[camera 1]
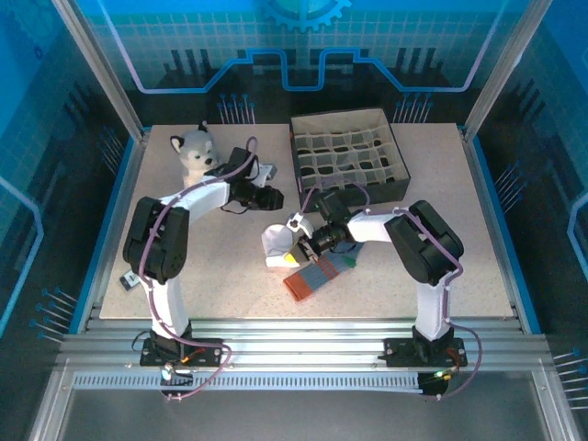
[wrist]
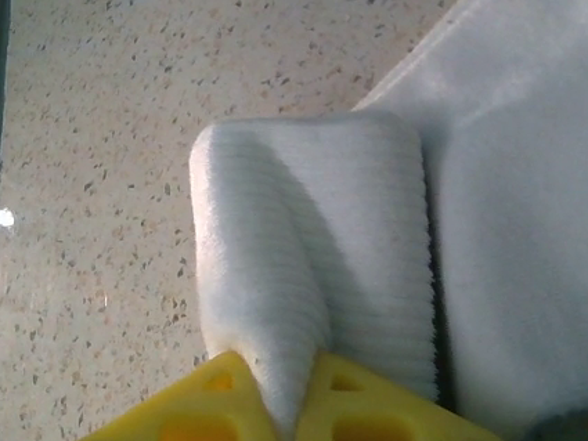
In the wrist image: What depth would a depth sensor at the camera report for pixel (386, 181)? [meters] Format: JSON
{"result_m": 0.104}
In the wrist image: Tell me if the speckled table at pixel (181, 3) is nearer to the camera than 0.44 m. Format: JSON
{"result": true}
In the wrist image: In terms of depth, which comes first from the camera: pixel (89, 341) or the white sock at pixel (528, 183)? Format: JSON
{"result": "white sock at pixel (528, 183)"}
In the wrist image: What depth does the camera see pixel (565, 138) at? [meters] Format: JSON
{"result_m": 0.099}
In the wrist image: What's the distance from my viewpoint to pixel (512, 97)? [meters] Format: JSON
{"result_m": 0.107}
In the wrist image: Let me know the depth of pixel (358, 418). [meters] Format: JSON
{"result_m": 0.072}
